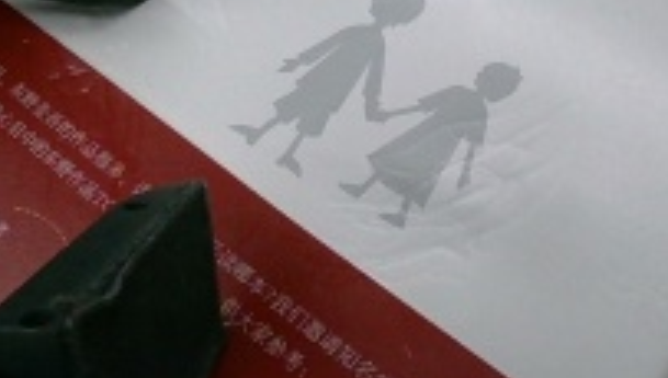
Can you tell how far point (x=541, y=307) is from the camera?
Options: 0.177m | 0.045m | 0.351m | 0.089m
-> 0.089m
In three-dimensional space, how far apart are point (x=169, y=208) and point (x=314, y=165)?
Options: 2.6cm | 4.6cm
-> 2.6cm
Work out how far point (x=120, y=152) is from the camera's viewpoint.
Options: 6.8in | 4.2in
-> 4.2in
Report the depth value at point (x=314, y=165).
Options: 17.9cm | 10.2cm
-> 10.2cm
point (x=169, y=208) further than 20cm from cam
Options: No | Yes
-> No
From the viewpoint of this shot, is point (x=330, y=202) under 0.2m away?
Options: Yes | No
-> Yes
